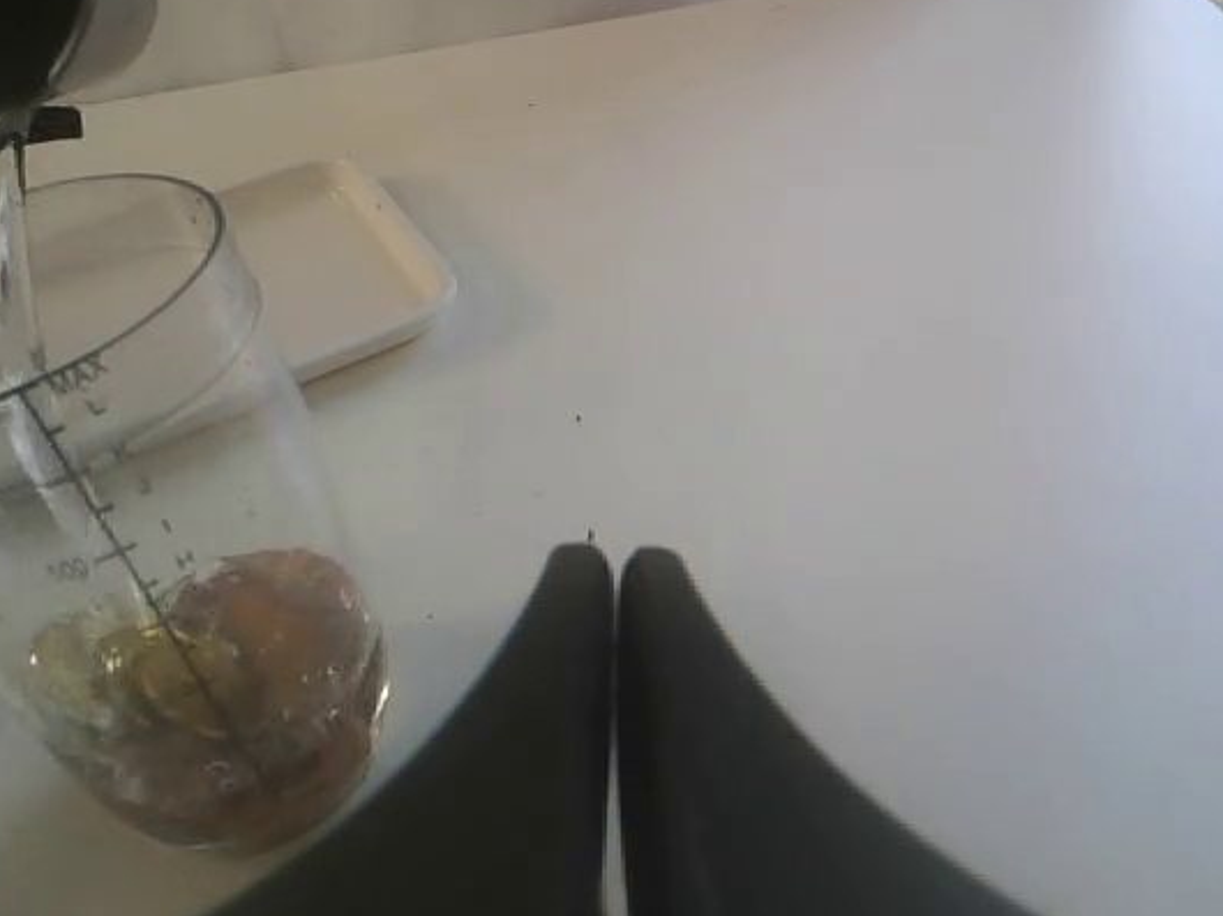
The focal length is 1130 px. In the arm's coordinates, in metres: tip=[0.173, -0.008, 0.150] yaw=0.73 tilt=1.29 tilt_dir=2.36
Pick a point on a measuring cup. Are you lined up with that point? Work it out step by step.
Measuring cup: pixel (98, 524)
Where the gripper would land if lowered straight down: below the image
Offset right in the image ~ -0.101 m
Offset up in the image ~ 0.074 m
Image right, in the arm's axes = (cos(yaw), sin(yaw)) = (cos(0.73), sin(0.73)) = (0.745, 0.667)
Image up, in the arm's axes = (-sin(yaw), cos(yaw)) = (-0.667, 0.745)
Move = offset right * image right + offset up * image up = -0.101 * (0.745, 0.667) + 0.074 * (-0.667, 0.745) = (-0.125, -0.012) m
Target = tip + move = (0.173, -0.008) + (-0.125, -0.012) = (0.048, -0.020) m
Length of the move = sqrt((-0.125)**2 + (-0.012)**2) = 0.126 m
Lined up (within 0.02 m)? 0.126 >= 0.02, so no
